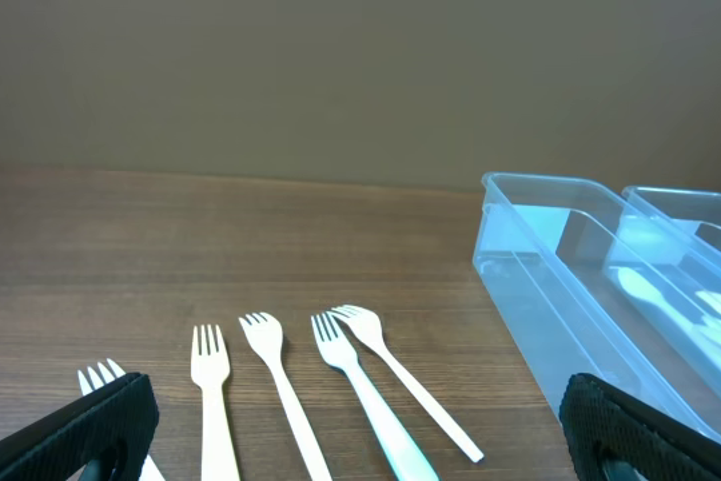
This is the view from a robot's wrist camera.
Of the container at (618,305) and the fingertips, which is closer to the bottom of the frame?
The fingertips are nearer the bottom of the frame than the container at (618,305).

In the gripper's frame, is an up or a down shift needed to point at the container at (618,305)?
In the gripper's own frame, pointing straight at the container at (618,305) requires the gripper to move down.

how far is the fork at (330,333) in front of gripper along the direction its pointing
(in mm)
Projected onto the approach axis, the distance from the fingertips to the fork at (330,333) comes to 214 mm.

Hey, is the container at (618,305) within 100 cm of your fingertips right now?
yep

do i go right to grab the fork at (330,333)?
nope

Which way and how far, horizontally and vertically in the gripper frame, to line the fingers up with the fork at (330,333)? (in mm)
To center the fork at (330,333) on the tool axis, the gripper moves 26 mm to the left and 150 mm down.

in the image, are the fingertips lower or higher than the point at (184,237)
The fingertips are lower in the image.

